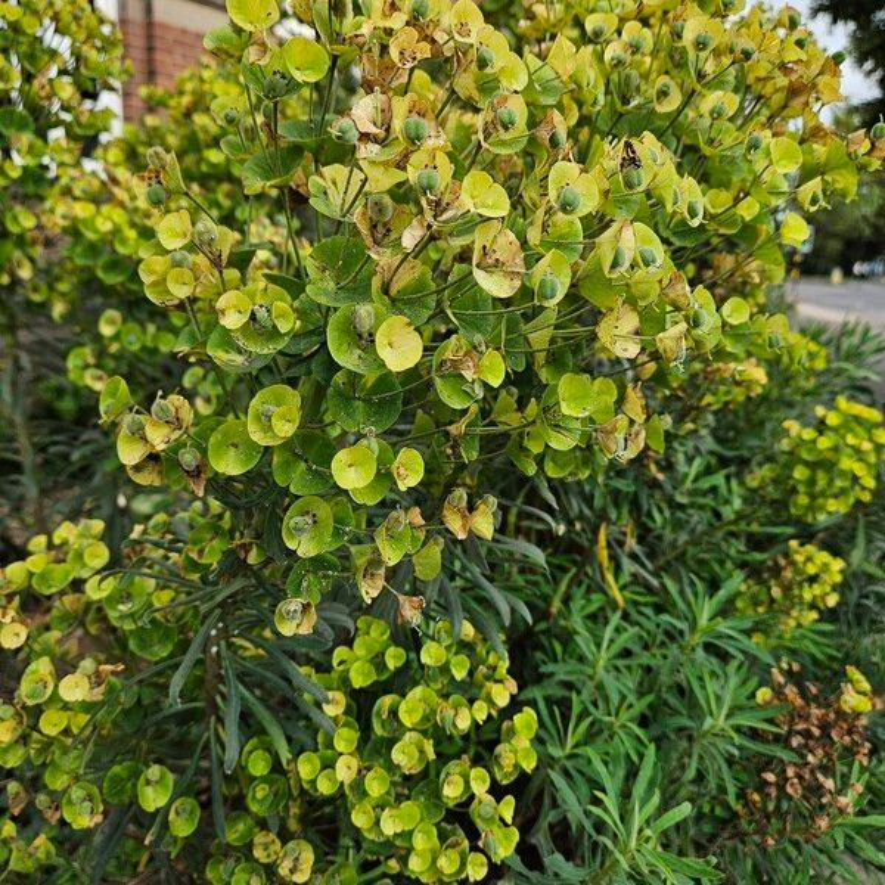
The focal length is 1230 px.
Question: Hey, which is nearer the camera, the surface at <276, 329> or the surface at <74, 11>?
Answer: The surface at <276, 329>

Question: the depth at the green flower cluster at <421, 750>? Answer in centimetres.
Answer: 91.3 cm

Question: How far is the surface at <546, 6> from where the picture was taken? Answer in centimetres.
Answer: 97.6 cm

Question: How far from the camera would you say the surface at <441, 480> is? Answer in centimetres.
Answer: 90.7 cm

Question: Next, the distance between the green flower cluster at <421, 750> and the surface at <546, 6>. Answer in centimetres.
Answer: 58.6 cm

